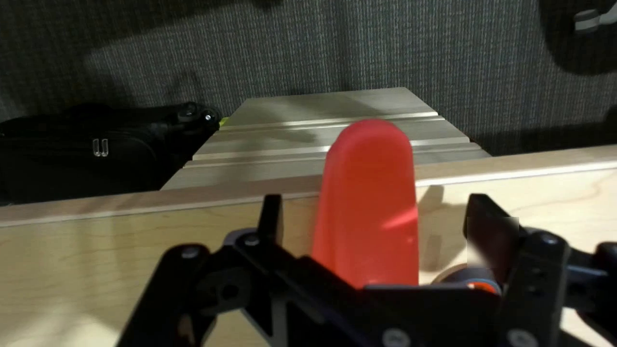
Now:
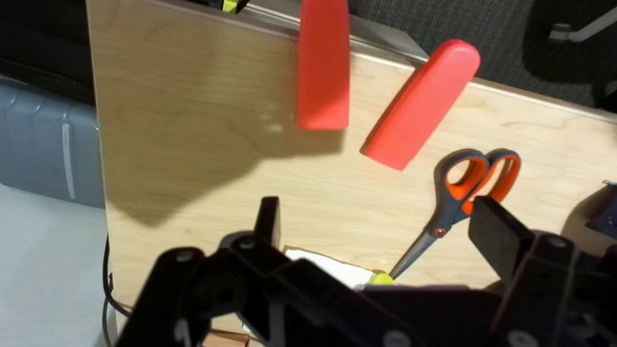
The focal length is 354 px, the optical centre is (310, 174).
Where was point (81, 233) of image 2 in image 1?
out of view
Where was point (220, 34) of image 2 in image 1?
[56, 237]
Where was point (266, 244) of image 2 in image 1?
on the gripper
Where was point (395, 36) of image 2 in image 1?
[389, 98]
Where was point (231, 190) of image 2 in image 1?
out of view
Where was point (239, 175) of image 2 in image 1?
out of view
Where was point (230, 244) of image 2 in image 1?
on the gripper
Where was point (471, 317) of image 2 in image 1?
on the gripper
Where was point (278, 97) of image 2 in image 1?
hidden
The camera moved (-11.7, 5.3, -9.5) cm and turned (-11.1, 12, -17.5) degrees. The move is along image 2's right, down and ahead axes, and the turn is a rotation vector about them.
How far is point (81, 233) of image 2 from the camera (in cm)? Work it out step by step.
Same point in image 1: out of view, so can't triangulate
Depth ≈ 102.0 cm
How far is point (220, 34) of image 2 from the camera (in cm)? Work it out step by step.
Same point in image 1: (56, 237)
Lens distortion: small
Without the rotation = (56, 237) rotated by (11.1, -12, 17.5) degrees = (-78, 65)
Shift in x = -78 − 220 = -298 px
Pixels from centre = -78 − 310 = -388 px
Depth = (focal length × move right − pixels from centre × move ahead) ÷ shift = (354 × (-11.7) − (-388) × (-9.5)) ÷ (-298) = (-4141.8 − 3686) ÷ (-298) = -7827.8 ÷ (-298) = 26.3 cm
